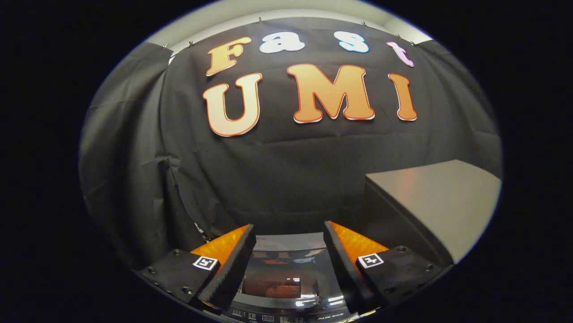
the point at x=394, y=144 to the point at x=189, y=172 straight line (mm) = 1081
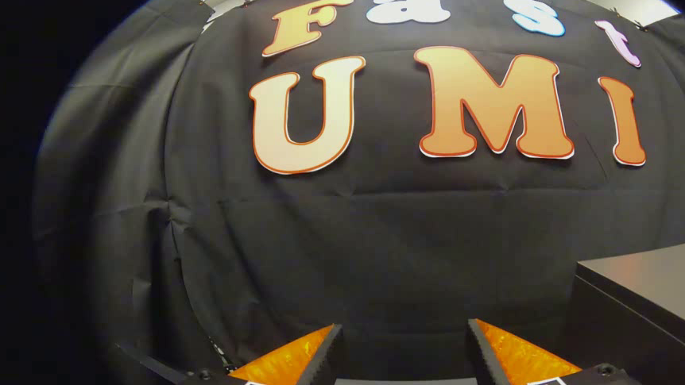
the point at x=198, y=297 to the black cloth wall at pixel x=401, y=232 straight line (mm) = 627
